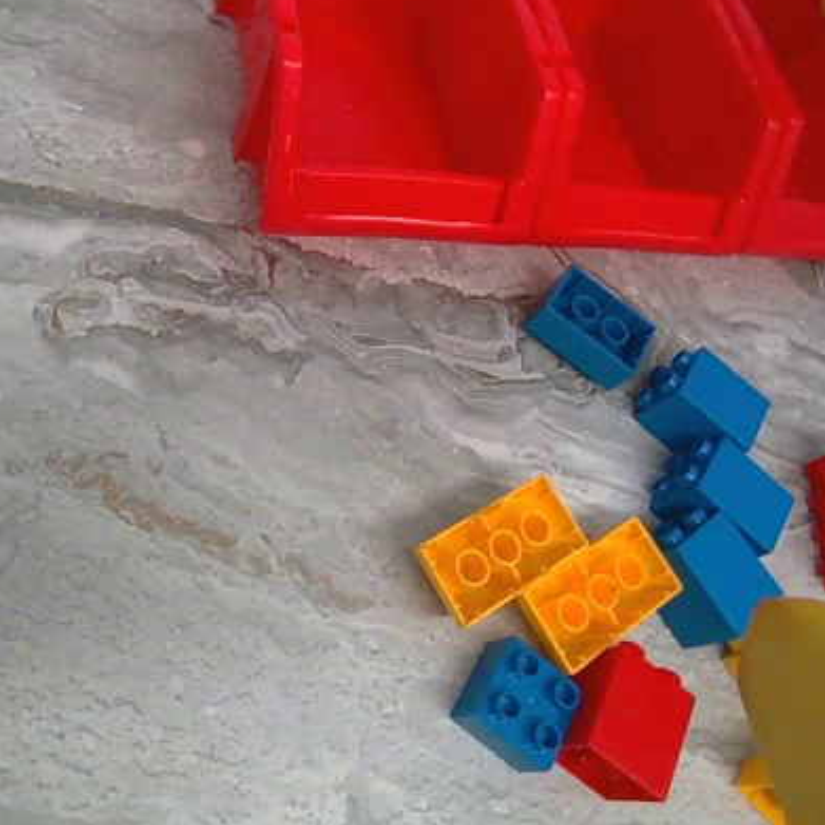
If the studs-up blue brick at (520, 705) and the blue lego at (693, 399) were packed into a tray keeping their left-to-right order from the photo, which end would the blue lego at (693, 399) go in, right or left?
right

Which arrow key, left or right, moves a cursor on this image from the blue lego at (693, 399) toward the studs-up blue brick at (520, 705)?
left

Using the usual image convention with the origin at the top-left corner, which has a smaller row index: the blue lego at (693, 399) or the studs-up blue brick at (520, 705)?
the blue lego

